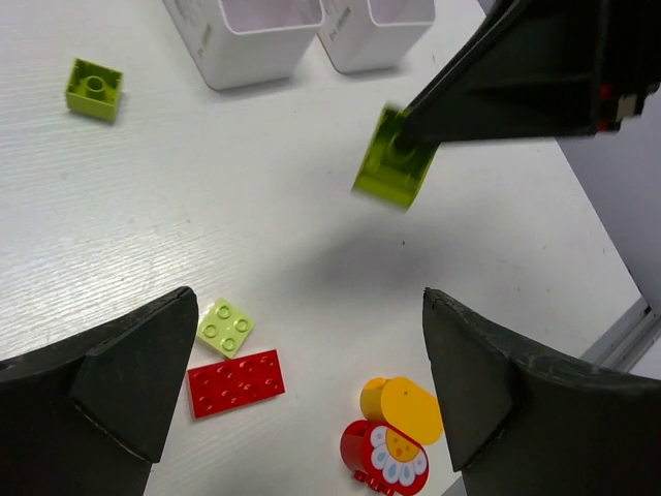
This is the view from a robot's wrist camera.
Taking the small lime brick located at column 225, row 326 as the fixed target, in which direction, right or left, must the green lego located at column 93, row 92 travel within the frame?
right
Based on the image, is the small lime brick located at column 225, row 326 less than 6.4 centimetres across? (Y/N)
Y
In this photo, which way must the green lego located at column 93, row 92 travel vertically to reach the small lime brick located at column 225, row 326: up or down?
down
